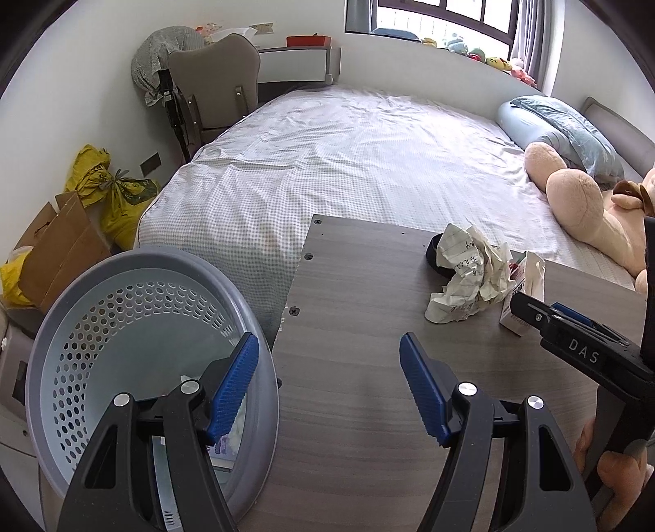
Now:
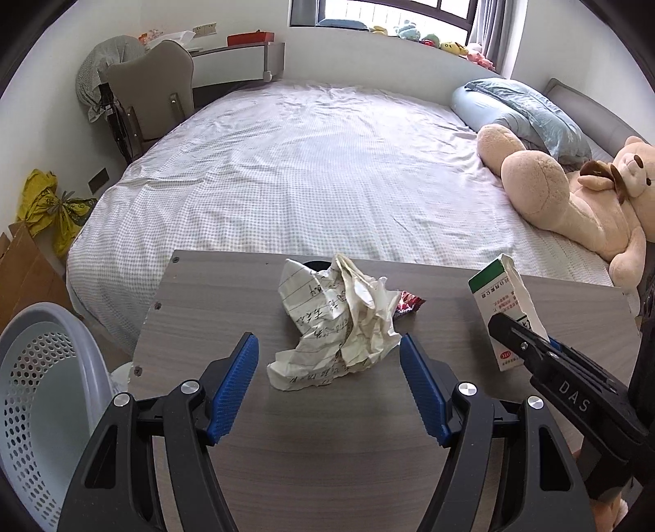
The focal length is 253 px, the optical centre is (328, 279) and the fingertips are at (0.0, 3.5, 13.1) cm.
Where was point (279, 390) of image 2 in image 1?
[432, 323]
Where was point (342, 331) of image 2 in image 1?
[482, 276]
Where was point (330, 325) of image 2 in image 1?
[479, 268]
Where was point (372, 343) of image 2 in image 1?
[500, 285]
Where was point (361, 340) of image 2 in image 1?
[490, 285]
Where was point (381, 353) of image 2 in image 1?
[503, 294]
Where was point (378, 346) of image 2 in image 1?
[503, 288]
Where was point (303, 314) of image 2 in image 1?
[461, 260]
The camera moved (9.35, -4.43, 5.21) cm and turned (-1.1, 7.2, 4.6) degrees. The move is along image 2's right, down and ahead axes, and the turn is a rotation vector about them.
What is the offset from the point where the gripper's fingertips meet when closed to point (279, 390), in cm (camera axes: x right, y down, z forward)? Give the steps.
Same point in image 1: (432, 323)
Lens distortion: too large to triangulate
Estimated depth: about 14.8 cm
Right of the camera: about -3.1 cm
Down from the camera: about 7.1 cm
From the fingertips = (right, down, depth) - fingertips = (-3.1, 7.1, 14.8) - (0.0, 3.5, 13.1) = (-3.1, 3.6, 1.7) cm
Between the fingers? no
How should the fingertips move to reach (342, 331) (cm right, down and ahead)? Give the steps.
Same point in image 1: (482, 276)
Lens distortion: too large to triangulate
Estimated depth: about 13.7 cm
Right of the camera = (x - centre x) * depth / focal length = (342 - 328) * 13.7 / 253 = 0.8 cm
Down from the camera = (y - centre y) * depth / focal length = (331 - 279) * 13.7 / 253 = 2.8 cm
From the fingertips = (right, down, depth) - fingertips = (0.8, 2.8, 13.7) - (0.0, 3.5, 13.1) = (0.8, -0.7, 0.6) cm
Between the fingers? maybe
